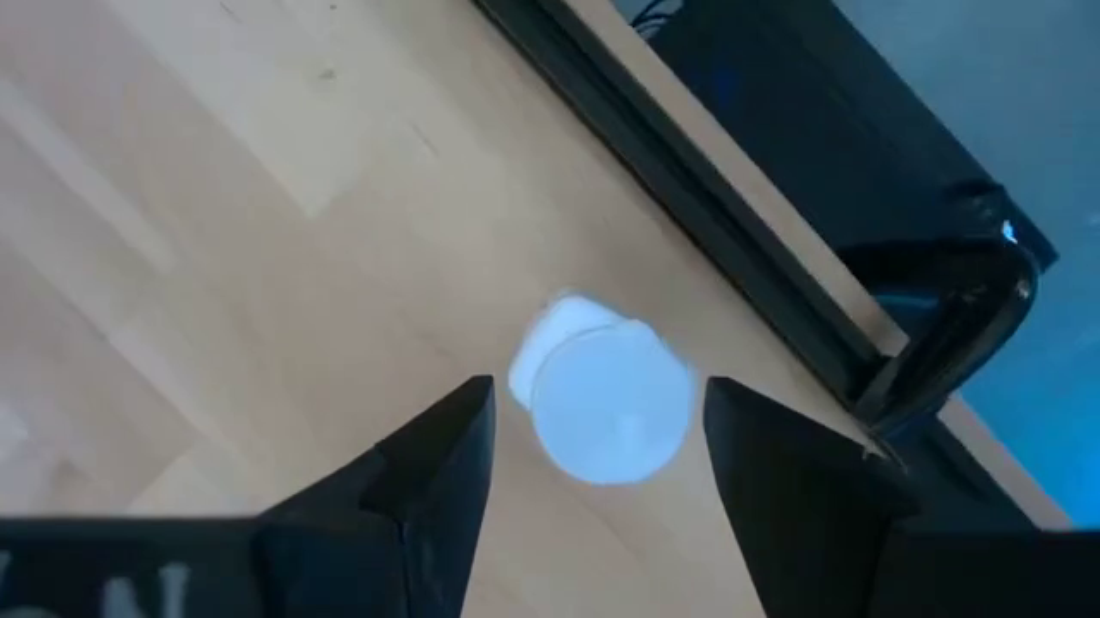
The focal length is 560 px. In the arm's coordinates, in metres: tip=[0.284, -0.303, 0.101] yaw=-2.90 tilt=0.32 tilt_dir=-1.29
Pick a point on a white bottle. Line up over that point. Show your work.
White bottle: at (602, 399)
Going straight down, the gripper lands at: (595, 378)
Offset right in the picture: about 0.002 m
Offset up in the picture: about -0.006 m
Picture right, in the arm's axes = (cos(yaw), sin(yaw)) = (cos(-2.90), sin(-2.90)) = (-0.971, -0.239)
Picture up, in the arm's axes = (-sin(yaw), cos(yaw)) = (0.239, -0.971)
Move = offset right * picture right + offset up * picture up = 0.002 * (-0.971, -0.239) + (-0.006) * (0.239, -0.971) = (-0.003, 0.005) m
Target = tip + move = (0.284, -0.303) + (-0.003, 0.005) = (0.281, -0.298) m
Length of the move = sqrt((-0.003)^2 + 0.005^2) = 0.006 m
Lined up before moving (within 0.02 m)? 0.006 < 0.02, so yes
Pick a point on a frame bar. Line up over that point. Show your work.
Frame bar: at (688, 163)
Going straight down, the gripper lands at: (595, 378)
Offset right in the picture: about 0.035 m
Offset up in the picture: about 0.063 m
Picture right, in the arm's axes = (cos(yaw), sin(yaw)) = (cos(-2.90), sin(-2.90)) = (-0.971, -0.239)
Picture up, in the arm's axes = (-sin(yaw), cos(yaw)) = (0.239, -0.971)
Move = offset right * picture right + offset up * picture up = 0.035 * (-0.971, -0.239) + 0.063 * (0.239, -0.971) = (-0.019, -0.070) m
Target = tip + move = (0.284, -0.303) + (-0.019, -0.070) = (0.265, -0.373) m
Length of the move = sqrt((-0.019)^2 + (-0.070)^2) = 0.073 m
Lined up before moving (within 0.02 m)? 0.073 >= 0.02, so no
